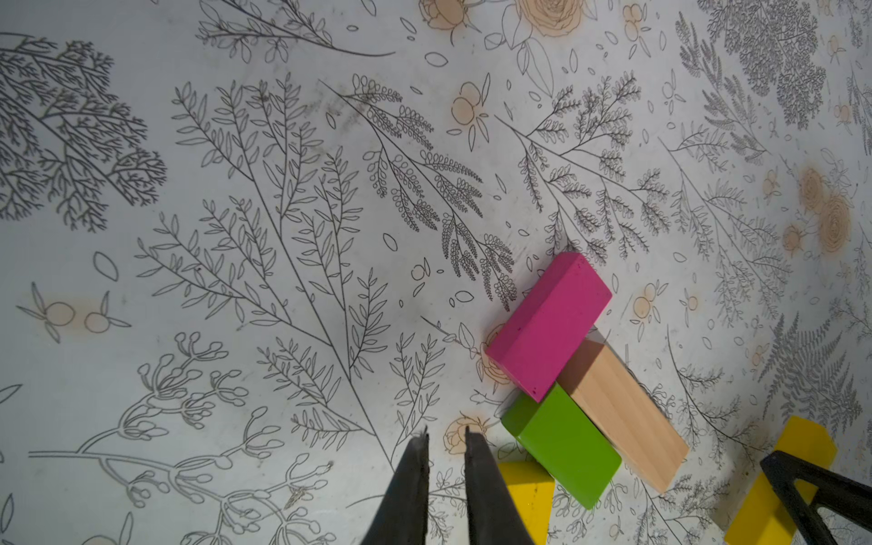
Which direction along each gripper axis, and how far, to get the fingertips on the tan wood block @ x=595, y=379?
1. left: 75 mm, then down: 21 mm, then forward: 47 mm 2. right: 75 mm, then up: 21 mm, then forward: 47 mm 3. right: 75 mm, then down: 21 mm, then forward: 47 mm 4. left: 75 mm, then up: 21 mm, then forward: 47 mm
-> 3.
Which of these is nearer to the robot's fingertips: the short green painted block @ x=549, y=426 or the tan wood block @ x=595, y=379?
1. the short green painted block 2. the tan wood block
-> 1.
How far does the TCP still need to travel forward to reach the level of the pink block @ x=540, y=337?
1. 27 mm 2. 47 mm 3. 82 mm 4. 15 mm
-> 2.
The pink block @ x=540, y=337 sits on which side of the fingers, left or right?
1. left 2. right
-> 2.
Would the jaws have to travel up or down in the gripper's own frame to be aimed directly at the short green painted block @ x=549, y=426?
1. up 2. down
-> 2.
